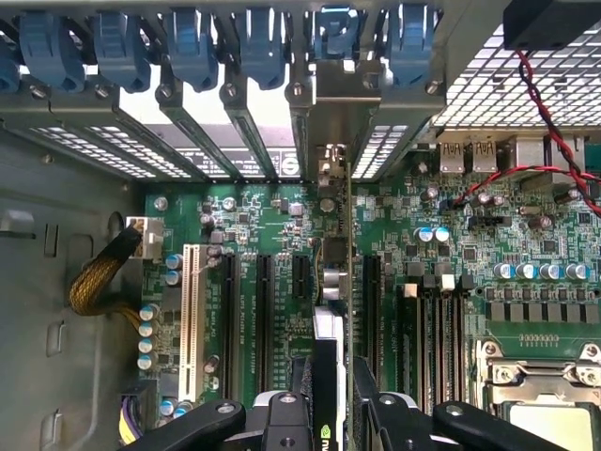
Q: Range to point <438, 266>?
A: about 214 millimetres
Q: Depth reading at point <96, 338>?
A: about 188 millimetres
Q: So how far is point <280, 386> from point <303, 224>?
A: about 95 millimetres
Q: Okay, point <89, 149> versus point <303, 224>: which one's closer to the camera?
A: point <89, 149>
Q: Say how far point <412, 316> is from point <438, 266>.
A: about 33 millimetres
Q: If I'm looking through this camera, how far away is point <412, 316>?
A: about 205 millimetres
